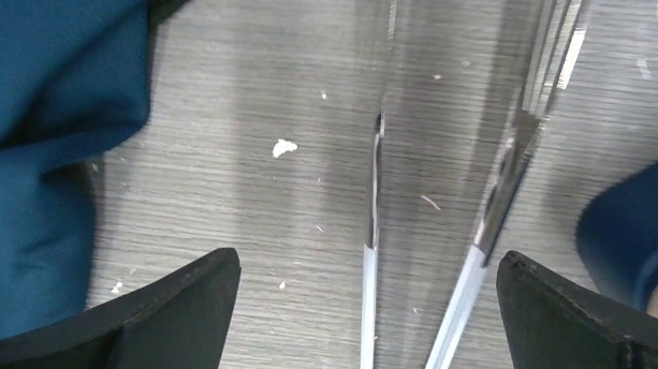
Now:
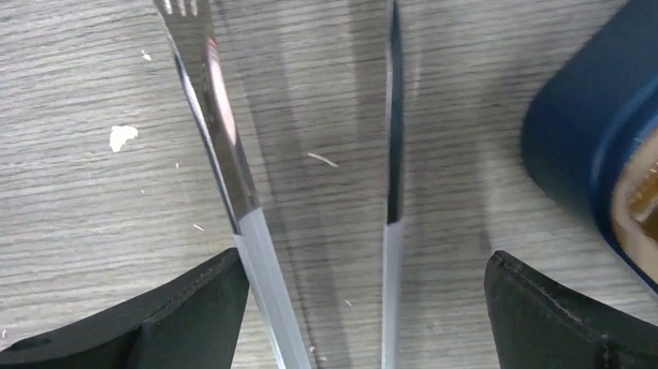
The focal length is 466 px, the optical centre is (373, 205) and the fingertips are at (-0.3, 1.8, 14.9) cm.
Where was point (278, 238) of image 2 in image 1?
[379, 251]
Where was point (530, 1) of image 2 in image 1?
[611, 132]
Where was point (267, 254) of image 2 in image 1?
[375, 264]
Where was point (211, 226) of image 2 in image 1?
[330, 230]
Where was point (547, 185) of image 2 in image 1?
[592, 263]
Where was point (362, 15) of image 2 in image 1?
[492, 110]
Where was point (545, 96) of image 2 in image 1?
[604, 200]
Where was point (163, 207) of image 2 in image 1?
[297, 207]
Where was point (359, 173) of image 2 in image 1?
[454, 218]
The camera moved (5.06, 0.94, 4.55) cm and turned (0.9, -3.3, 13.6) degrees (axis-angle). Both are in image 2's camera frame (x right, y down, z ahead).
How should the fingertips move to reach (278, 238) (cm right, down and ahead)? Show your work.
Match in image 1: (379, 251)
Lens distortion: small
Corrected for the turn = (379, 251) rotated by (-0.9, 3.3, -13.6) degrees = (417, 253)
Parallax in x = 417 − 278 = 139 px
Pixels from centre = 417 − 373 = 44 px
Depth = (focal length × move right − pixels from centre × move ahead) ÷ parallax = (466 × 5.06 − 44 × 4.55) ÷ 139 = (2357.96 − 200.2) ÷ 139 = 2157.76 ÷ 139 = 15.5 cm
Right of the camera = (x − centre x) × depth ÷ focal length = (278 − 373) × 15.5 ÷ 466 = -3.2 cm
Down from the camera = (y − centre y) × depth ÷ focal length = (238 − 205) × 15.5 ÷ 466 = 1.1 cm
From the fingertips = (right, down, depth) − fingertips = (-3.2, 1.1, 15.5) − (-0.3, 1.8, 14.9) = (-2.9, -0.7, 0.6) cm
Is that point where the fingertips would close? maybe
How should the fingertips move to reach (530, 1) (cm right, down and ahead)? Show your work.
Match in image 1: (611, 132)
Lens distortion: small
Corrected for the turn = (611, 132) rotated by (-0.9, 3.3, -13.6) degrees = (621, 79)
Parallax in x = 621 − 530 = 91 px
Pixels from centre = 621 − 373 = 248 px
Depth = (focal length × move right − pixels from centre × move ahead) ÷ parallax = (466 × 5.06 − 248 × 4.55) ÷ 91 = (2357.96 − 1128.4) ÷ 91 = 1229.56 ÷ 91 = 13.5 cm
Right of the camera = (x − centre x) × depth ÷ focal length = (530 − 373) × 13.5 ÷ 466 = 4.5 cm
Down from the camera = (y − centre y) × depth ÷ focal length = (1 − 205) × 13.5 ÷ 466 = -5.9 cm
From the fingertips = (right, down, depth) − fingertips = (4.5, -5.9, 13.5) − (-0.3, 1.8, 14.9) = (4.8, -7.7, -1.4) cm
Is that point where the fingertips would close? no
